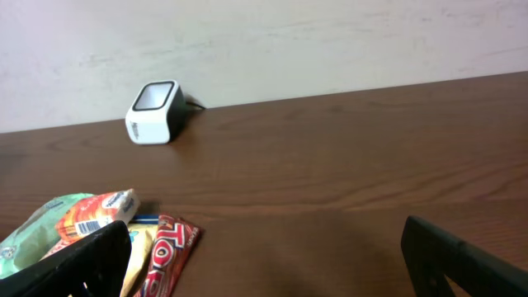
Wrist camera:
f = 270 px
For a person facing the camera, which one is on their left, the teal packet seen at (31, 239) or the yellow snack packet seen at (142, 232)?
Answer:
the yellow snack packet
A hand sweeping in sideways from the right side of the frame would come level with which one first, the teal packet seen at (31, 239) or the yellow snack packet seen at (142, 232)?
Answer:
the yellow snack packet
